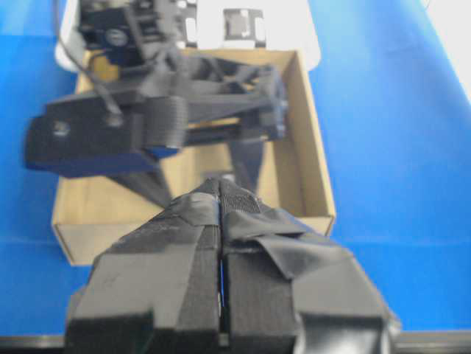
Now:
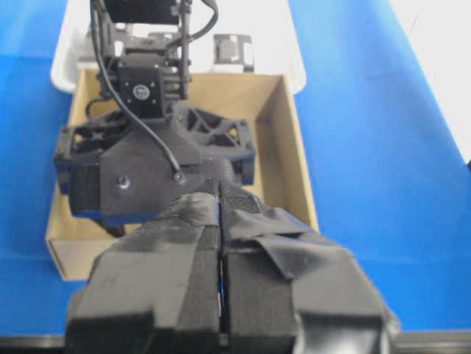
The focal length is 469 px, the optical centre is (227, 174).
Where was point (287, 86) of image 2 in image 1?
[301, 62]
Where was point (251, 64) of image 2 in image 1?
[263, 40]
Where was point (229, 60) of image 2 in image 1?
[240, 35]
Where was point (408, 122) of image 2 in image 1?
[427, 100]
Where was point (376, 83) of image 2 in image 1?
[394, 59]
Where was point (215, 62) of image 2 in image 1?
[226, 38]
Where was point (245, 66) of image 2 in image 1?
[257, 42]
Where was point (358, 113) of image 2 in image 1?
[376, 91]
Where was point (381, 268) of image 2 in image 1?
[402, 252]
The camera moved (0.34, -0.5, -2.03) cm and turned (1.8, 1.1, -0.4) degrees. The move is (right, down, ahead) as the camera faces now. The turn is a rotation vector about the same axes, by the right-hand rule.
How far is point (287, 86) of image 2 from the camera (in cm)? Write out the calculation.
In image 1: (301, 62)
Lens distortion: small
Without the rotation = (301, 62) rotated by (-1.8, -1.1, 0.4) degrees = (292, 78)
Parallax in y = 78 - 86 = -8 px, too small to triangulate
Depth by eye ≈ 50.4 cm
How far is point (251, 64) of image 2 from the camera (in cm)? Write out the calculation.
In image 1: (263, 40)
Lens distortion: small
Without the rotation = (263, 40) rotated by (-1.8, -1.1, 0.4) degrees = (255, 56)
Parallax in y = 56 - 64 = -8 px, too small to triangulate
Depth by eye ≈ 56.9 cm
